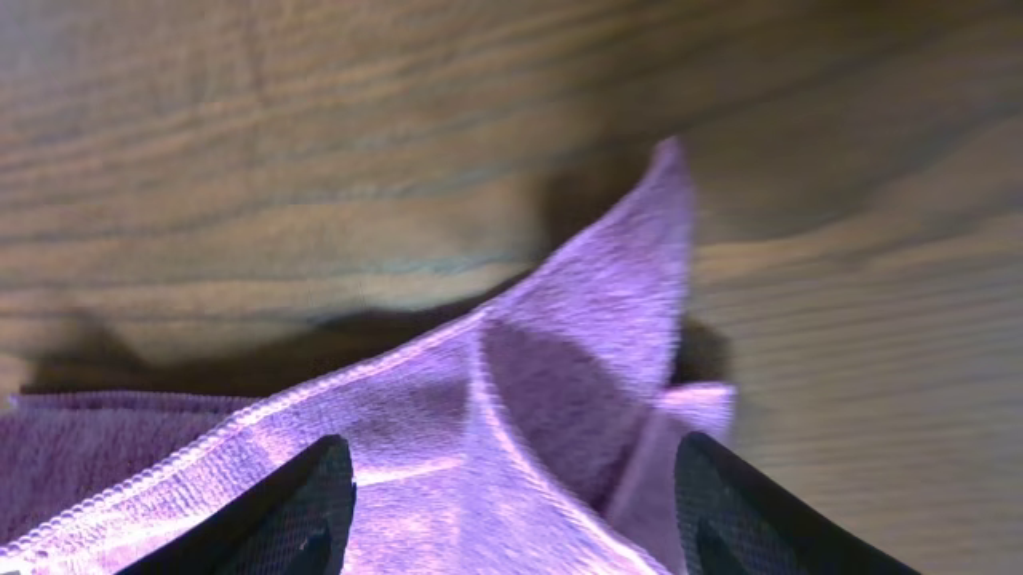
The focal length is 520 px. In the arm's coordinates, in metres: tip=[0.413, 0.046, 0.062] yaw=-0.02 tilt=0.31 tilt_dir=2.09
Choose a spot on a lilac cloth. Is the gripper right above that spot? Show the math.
Lilac cloth: pixel (534, 401)
Where the gripper would land: (533, 391)
Gap right in the image ≈ 0.000 m
Gap up in the image ≈ -0.003 m
Image right, in the arm's axes = (cos(yaw), sin(yaw)) = (cos(-0.02), sin(-0.02)) = (1.000, -0.020)
Image up, in the arm's axes = (-sin(yaw), cos(yaw)) = (0.020, 1.000)
Move = gap right * image right + gap up * image up = 0.000 * (1.000, -0.020) + (-0.003) * (0.020, 1.000) = (0.000, -0.003) m
Target = tip + move = (0.413, 0.046) + (0.000, -0.003) = (0.413, 0.043) m
Length of the move = sqrt(0.000^2 + (-0.003)^2) = 0.003 m
Lined up (within 0.02 m)? 0.003 < 0.02, so yes
